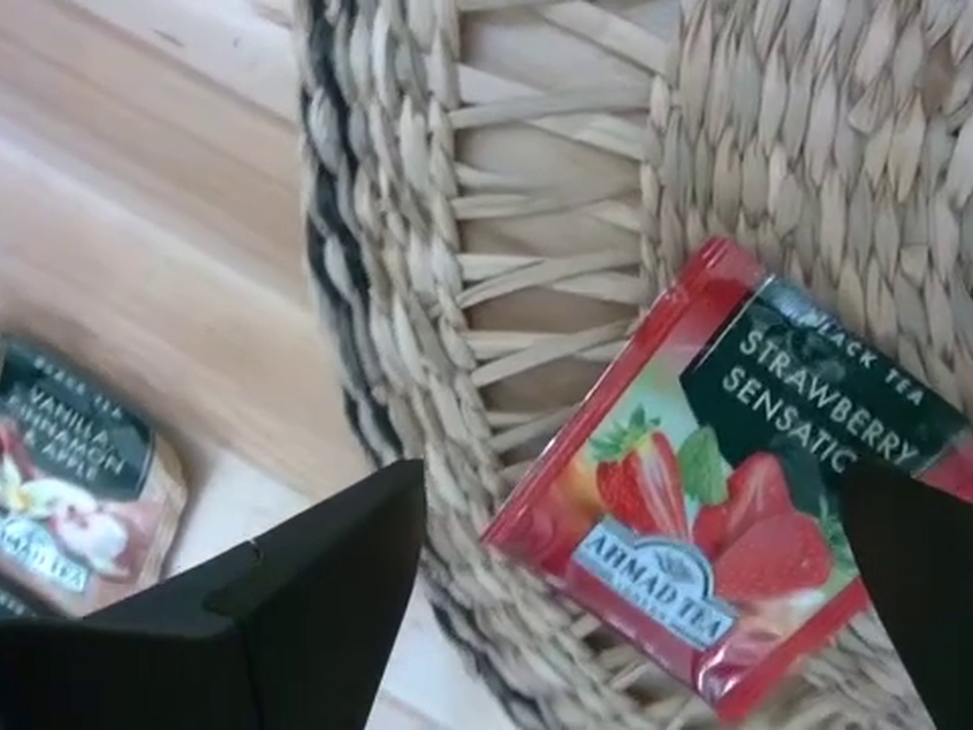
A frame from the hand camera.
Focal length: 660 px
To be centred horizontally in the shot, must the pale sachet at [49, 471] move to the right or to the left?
right
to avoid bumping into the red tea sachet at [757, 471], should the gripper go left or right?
left
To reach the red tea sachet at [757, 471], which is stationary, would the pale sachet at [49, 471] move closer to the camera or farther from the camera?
closer
